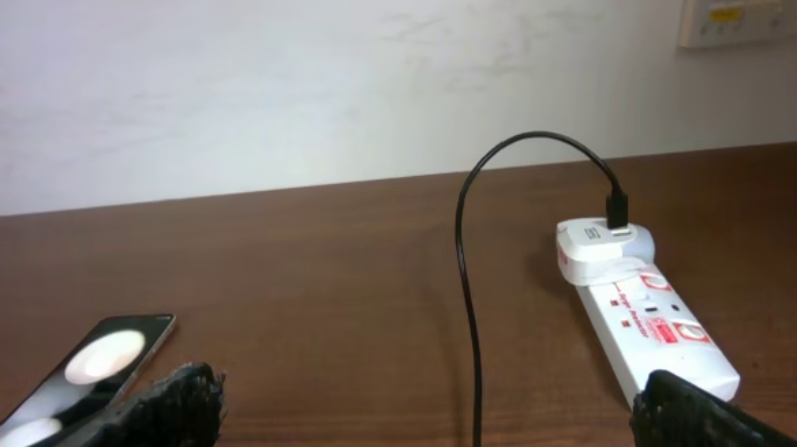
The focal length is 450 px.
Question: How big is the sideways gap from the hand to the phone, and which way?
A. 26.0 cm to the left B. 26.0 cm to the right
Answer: A

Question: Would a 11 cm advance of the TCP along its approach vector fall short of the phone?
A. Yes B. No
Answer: A

